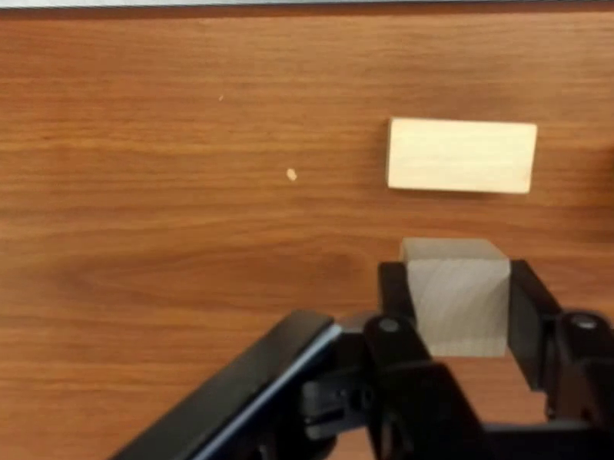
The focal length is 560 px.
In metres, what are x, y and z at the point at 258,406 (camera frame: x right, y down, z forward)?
(-0.008, 0.031, 0.099)

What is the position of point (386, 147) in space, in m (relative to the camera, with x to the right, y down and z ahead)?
(0.037, -0.039, 0.263)

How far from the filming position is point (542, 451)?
0.088 metres

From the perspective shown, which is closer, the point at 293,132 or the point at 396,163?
the point at 396,163

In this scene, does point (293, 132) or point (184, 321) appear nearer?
point (293, 132)

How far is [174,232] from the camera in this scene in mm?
285

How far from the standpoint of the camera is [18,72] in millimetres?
278

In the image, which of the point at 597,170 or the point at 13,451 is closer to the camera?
the point at 597,170

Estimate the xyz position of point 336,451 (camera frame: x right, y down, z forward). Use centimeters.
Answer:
(1.6, 11.9, 30.2)

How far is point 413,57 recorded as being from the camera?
0.828ft

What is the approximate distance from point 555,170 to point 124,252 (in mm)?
213

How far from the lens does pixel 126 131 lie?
0.277m

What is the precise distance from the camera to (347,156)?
0.266m

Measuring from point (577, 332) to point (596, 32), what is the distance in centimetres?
17.7

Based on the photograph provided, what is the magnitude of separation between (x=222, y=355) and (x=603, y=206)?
0.668ft

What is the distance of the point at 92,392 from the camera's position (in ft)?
1.019

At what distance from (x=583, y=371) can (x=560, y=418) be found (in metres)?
0.027

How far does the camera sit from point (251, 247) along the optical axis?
282 mm

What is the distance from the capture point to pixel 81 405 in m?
0.313

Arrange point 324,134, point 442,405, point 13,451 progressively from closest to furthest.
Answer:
point 442,405 < point 324,134 < point 13,451

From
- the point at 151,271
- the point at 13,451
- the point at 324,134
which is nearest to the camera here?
the point at 324,134

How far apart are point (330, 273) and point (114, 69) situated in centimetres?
13.9

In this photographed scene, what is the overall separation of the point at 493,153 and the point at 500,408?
0.140 meters
